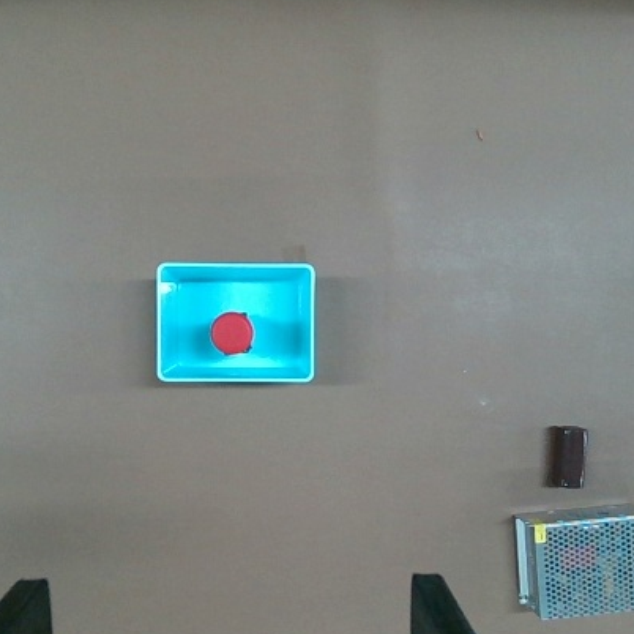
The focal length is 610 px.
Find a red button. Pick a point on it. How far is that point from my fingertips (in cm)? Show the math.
Where the fingertips would meet: pixel (234, 591), depth ≈ 16.4 cm
Red button: pixel (231, 328), depth ≈ 55.1 cm
Ahead = object depth - fingertip depth = 55.1 - 16.4 = 38.7 cm
Right of the fingertips ≈ -2.7 cm
Down from the fingertips ≈ -9.0 cm
Distance = √(ahead² + right² + down²) = √(38.7² + (-2.7)² + (-9.0)²) = 39.8 cm
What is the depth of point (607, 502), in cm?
64.1
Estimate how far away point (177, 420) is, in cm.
63.2
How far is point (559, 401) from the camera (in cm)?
63.6
